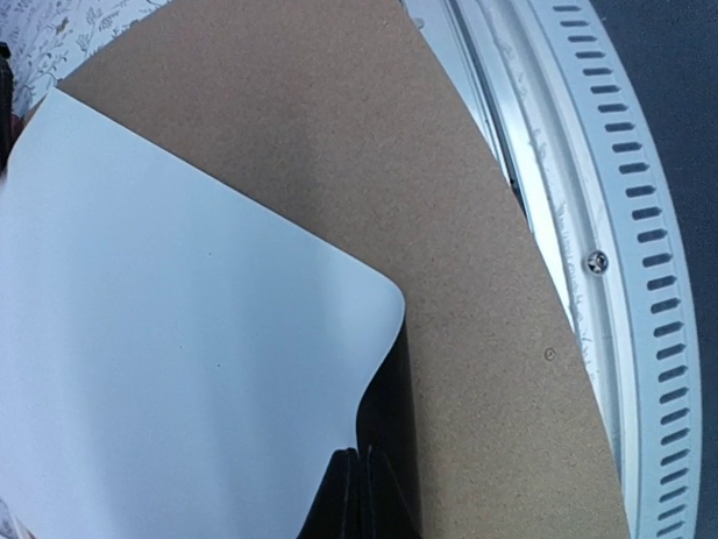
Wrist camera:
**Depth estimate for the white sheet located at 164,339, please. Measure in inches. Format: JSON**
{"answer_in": 7}

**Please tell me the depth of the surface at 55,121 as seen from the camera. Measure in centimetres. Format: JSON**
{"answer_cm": 21}

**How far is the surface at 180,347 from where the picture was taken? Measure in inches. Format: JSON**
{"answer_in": 7}

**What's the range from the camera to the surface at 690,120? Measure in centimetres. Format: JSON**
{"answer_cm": 15}

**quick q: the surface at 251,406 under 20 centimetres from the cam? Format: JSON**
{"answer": true}

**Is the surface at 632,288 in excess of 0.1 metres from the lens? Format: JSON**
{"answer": true}

